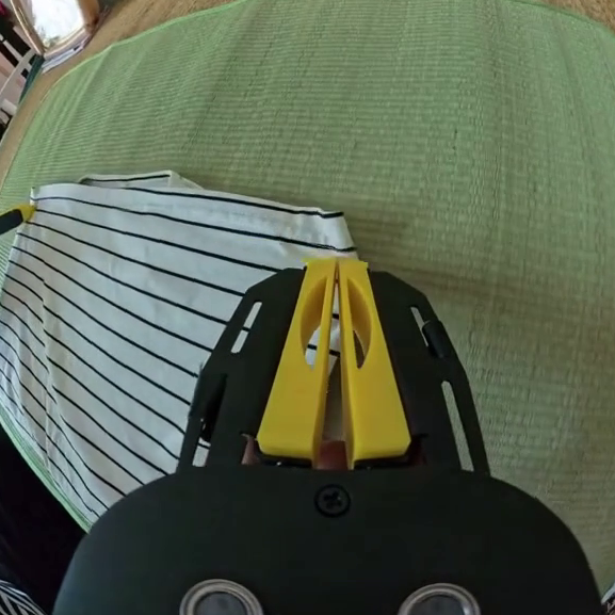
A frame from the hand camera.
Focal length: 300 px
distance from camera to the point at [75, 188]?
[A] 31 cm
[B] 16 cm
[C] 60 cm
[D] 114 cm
[A] 31 cm
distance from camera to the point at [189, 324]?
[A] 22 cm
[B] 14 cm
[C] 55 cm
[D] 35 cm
[A] 22 cm
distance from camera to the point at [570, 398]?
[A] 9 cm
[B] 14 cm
[B] 14 cm
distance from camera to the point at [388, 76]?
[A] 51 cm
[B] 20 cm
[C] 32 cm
[B] 20 cm
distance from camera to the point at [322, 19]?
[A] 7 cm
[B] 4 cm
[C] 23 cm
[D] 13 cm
[C] 23 cm
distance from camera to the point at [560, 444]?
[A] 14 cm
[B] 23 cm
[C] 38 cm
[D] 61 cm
[A] 14 cm
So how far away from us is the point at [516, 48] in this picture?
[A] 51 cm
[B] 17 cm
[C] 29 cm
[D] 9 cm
[B] 17 cm
